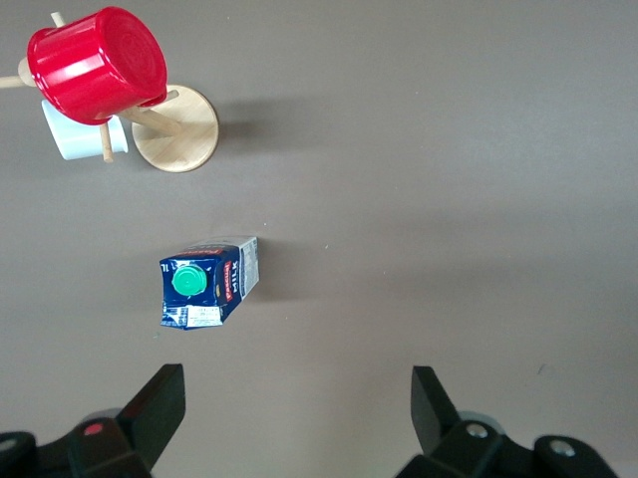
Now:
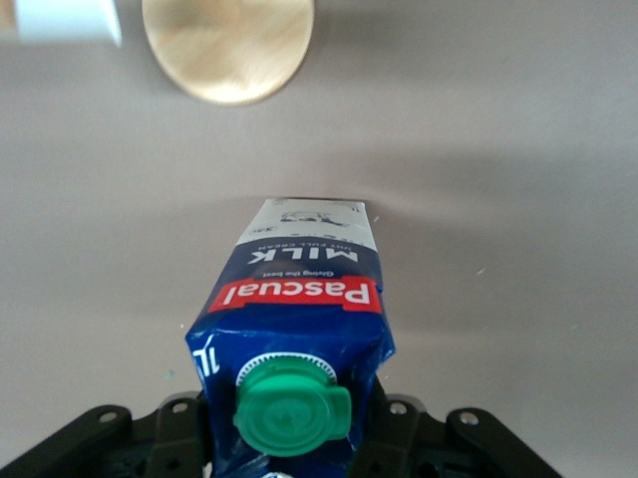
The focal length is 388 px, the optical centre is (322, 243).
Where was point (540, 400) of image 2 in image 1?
[378, 321]
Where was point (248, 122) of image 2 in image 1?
[191, 180]
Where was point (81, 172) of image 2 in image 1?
[100, 217]
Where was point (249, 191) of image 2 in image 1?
[195, 217]
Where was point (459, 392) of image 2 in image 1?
[330, 322]
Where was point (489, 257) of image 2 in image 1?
[329, 238]
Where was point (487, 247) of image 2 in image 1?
[327, 232]
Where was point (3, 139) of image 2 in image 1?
[57, 203]
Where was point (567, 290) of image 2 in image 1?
[376, 251]
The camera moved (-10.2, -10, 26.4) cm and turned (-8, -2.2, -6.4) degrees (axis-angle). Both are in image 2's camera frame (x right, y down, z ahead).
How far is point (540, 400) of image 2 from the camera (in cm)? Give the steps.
In image 1: (378, 321)
Lens distortion: small
Corrected for the turn = (378, 321) rotated by (8, 2.2, 6.4) degrees = (386, 273)
Shift in x = 386 - 540 = -154 px
Pixels from centre = 386 - 322 = 64 px
Depth = (focal length * move right - pixels from centre * move ahead) / shift = (388 * (-10.2) - 64 * 26.4) / (-154) = (-3957.6 - 1689.6) / (-154) = -5647.2 / (-154) = 36.7 cm
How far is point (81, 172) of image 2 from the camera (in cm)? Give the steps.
In image 1: (100, 217)
Lens distortion: small
Corrected for the turn = (100, 217) rotated by (8, 2.2, 6.4) degrees = (122, 139)
Shift in x = 122 - 81 = 41 px
Pixels from centre = 122 - 322 = -200 px
Depth = (focal length * move right - pixels from centre * move ahead) / shift = (388 * (-10.2) - (-200) * 26.4) / 41 = (-3957.6 - (-5280)) / 41 = 1322.4 / 41 = 32.3 cm
